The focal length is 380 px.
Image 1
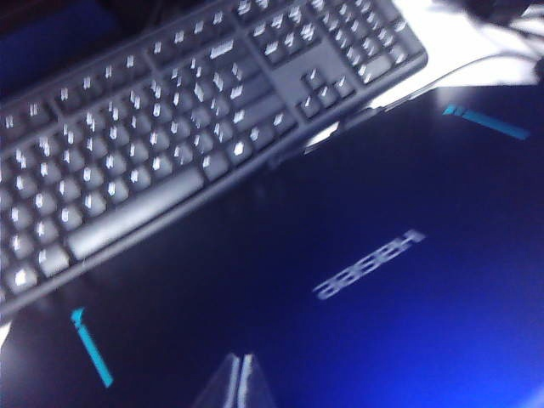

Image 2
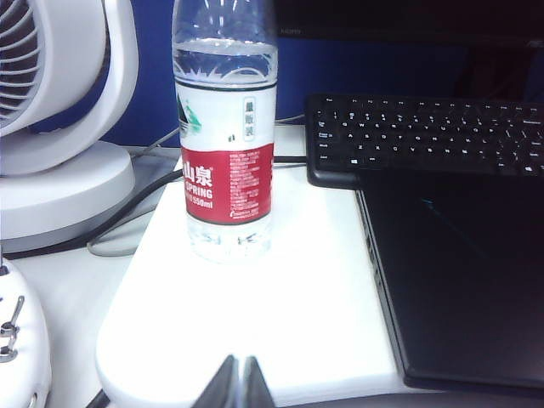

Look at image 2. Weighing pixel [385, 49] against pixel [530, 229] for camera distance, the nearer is pixel [530, 229].
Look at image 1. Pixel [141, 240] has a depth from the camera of 11.2 inches.
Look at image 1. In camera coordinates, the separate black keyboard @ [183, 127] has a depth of 12.3 inches.
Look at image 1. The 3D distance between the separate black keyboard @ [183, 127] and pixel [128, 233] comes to 3.7 inches.
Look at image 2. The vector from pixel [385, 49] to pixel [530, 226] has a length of 14.3 inches.
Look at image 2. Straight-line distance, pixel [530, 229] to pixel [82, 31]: 15.5 inches.
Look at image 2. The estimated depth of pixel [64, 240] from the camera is 14.5 inches.
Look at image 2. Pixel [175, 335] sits 8.5 inches from the camera.
